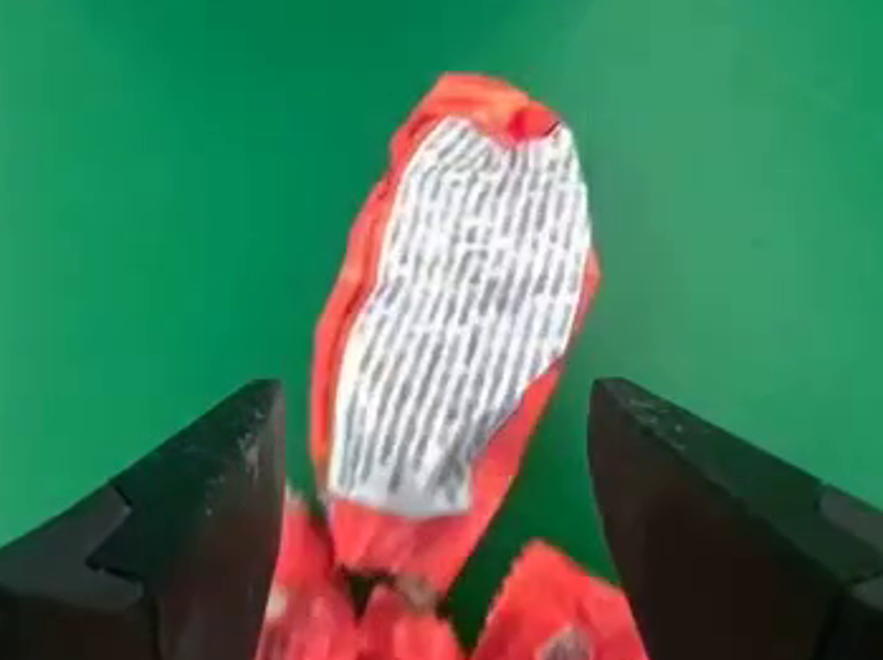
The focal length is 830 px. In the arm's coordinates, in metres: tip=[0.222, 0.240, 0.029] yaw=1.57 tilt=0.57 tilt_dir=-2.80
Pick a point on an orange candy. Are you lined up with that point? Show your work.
Orange candy: at (449, 345)
Spot straight below the gripper: (455, 421)
Gap right in the image ≈ -0.001 m
Gap up in the image ≈ 0.011 m
Image right, in the arm's axes = (cos(yaw), sin(yaw)) = (cos(1.57), sin(1.57)) = (0.001, 1.000)
Image up, in the arm's axes = (-sin(yaw), cos(yaw)) = (-1.000, 0.001)
Move = gap right * image right + gap up * image up = -0.001 * (0.001, 1.000) + 0.011 * (-1.000, 0.001) = (-0.011, -0.001) m
Target = tip + move = (0.222, 0.240) + (-0.011, -0.001) = (0.211, 0.239) m
Distance to move = sqrt((-0.011)^2 + (-0.001)^2) = 0.011 m
Lined up (within 0.02 m)? 0.011 < 0.02, so yes
